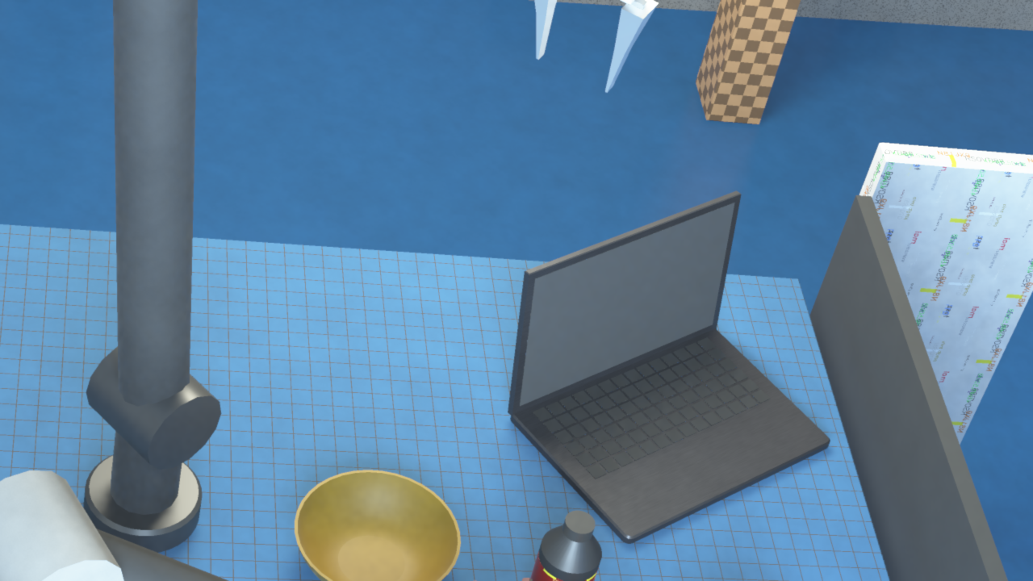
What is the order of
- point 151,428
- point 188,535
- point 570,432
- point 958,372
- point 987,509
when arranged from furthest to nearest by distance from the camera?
point 987,509, point 958,372, point 570,432, point 188,535, point 151,428

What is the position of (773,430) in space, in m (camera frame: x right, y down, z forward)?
(0.288, 0.157, 2.417)

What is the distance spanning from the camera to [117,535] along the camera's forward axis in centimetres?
211.2

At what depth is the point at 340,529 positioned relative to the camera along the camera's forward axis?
86.41 inches

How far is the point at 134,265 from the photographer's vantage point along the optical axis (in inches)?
74.42

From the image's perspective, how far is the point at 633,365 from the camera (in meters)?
2.453

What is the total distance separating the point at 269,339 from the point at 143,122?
651 mm

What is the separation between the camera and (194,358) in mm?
2345

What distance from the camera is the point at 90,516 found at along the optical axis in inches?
83.67

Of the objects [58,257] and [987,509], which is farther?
[987,509]

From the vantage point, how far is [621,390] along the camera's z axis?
7.935 feet

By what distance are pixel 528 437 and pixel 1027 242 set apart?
1116 mm

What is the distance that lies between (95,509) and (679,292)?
0.713 m

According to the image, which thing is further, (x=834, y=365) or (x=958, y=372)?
(x=958, y=372)

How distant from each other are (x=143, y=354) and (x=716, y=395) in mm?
740

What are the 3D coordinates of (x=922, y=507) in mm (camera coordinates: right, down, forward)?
(437, 233, 2319)

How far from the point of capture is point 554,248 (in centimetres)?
395.4
